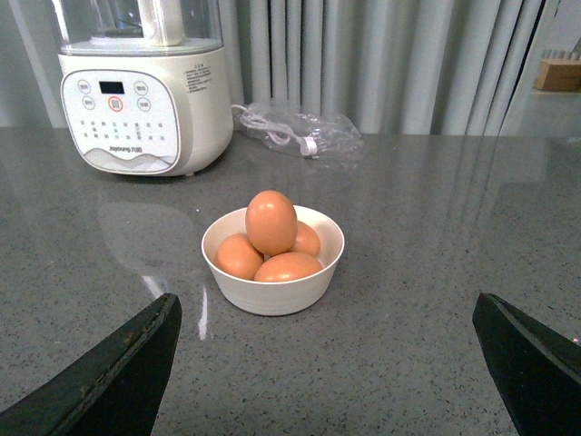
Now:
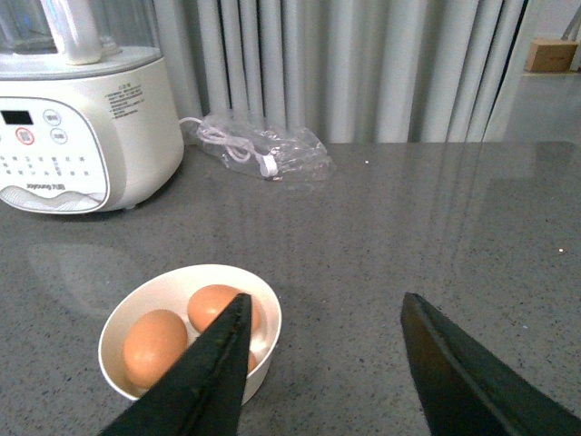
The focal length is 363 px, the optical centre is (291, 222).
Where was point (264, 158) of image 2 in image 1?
[305, 139]
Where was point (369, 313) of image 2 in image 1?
[408, 253]
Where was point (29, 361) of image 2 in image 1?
[131, 275]
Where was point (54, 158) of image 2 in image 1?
[136, 124]
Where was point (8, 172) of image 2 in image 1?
[96, 135]
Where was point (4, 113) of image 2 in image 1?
[101, 83]
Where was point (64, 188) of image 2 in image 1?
[141, 151]
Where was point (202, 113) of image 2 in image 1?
[246, 103]
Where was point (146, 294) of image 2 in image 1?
[230, 222]
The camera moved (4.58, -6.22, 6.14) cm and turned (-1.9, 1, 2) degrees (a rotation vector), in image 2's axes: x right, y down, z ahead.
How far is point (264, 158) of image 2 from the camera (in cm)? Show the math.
In image 1: (305, 139)
Lens distortion: small
With the camera's turn undone = (305, 139) rotated by (1.9, -1, -2) degrees = (296, 126)
Parallax in x = 296 − 264 = 32 px
Pixels from centre = 296 − 291 = 5 px
Depth = (focal length × move right − pixels from centre × move ahead) ÷ parallax = (363 × 4.58 − 5 × 6.14) ÷ 32 = (1662.54 − 30.7) ÷ 32 = 1631.84 ÷ 32 = 51.0 cm
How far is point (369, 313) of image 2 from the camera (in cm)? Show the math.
In image 1: (408, 253)
Lens distortion: small
With the camera's turn undone = (408, 253) rotated by (1.9, -1, -2) degrees = (402, 237)
Parallax in y = 237 − 313 = -76 px
Pixels from centre = 237 − 222 = 15 px
Depth = (focal length × move down − pixels from centre × move ahead) ÷ parallax = (363 × (-6.22) − 15 × 6.14) ÷ (-76) = (-2257.86 − 92.1) ÷ (-76) = -2349.96 ÷ (-76) = 30.9 cm
